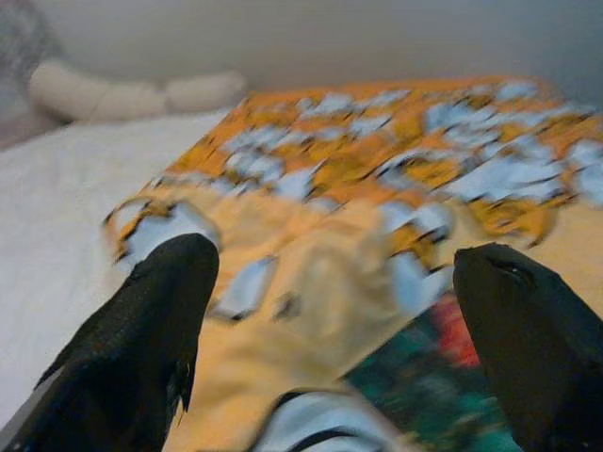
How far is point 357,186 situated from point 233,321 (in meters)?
0.37

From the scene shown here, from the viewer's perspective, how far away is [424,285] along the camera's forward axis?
0.40m

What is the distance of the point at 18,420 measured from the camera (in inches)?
2.06

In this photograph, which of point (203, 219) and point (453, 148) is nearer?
point (203, 219)

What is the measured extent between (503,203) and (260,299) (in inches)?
14.77

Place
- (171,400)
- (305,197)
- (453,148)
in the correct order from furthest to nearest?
(453,148) → (305,197) → (171,400)

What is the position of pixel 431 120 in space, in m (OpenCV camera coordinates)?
(0.279, -0.237, 0.835)

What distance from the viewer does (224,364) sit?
0.27 metres

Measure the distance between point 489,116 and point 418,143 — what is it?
0.720 ft

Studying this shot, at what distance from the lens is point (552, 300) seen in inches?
2.71

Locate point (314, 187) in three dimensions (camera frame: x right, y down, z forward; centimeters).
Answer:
(1.7, -6.6, 62.3)

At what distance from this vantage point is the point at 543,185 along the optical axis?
1.793ft

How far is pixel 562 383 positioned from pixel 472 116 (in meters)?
0.90

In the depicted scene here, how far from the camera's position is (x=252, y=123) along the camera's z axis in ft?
3.28

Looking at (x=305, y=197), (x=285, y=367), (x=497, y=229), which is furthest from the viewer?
(x=305, y=197)

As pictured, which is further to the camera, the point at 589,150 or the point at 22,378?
the point at 589,150

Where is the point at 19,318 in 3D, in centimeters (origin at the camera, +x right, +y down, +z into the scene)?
(-34.0, 10.7, 46.2)

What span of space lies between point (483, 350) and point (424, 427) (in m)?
0.21

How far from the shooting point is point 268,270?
341 mm

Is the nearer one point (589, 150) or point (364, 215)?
point (364, 215)

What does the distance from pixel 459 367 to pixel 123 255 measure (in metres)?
0.37

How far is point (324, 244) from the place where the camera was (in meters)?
0.34

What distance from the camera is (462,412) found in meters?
0.27
